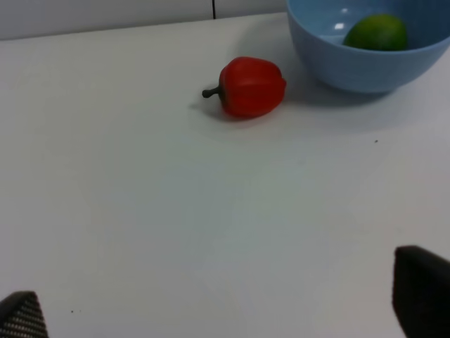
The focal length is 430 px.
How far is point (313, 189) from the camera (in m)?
0.443
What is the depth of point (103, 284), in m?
0.375
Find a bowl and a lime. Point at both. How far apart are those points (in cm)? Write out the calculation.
Bowl: pixel (351, 66), depth ≈ 44.8 cm
Lime: pixel (376, 32), depth ≈ 47.9 cm
Gap across the image ≈ 5.8 cm
Depth gap = 47.9 − 44.8 = 3.1 cm
Distance = √(gap across the image² + depth gap²) = √(5.8² + 3.1²) = 6.6 cm
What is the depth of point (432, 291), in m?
0.104
